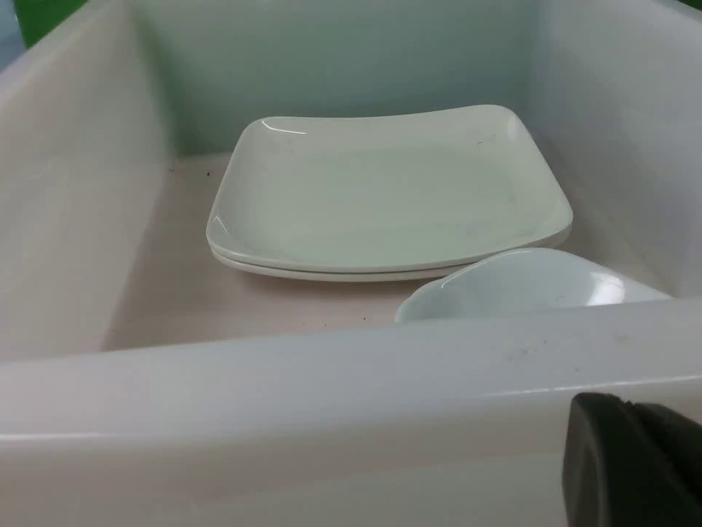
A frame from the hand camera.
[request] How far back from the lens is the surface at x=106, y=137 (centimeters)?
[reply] 43.8 centimeters
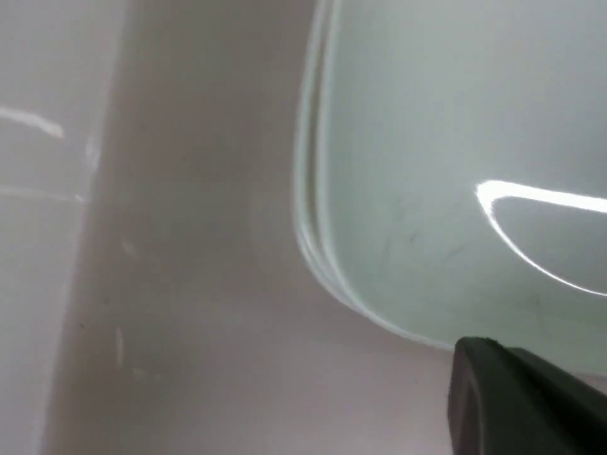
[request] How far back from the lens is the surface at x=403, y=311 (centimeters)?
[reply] 17.6 centimeters
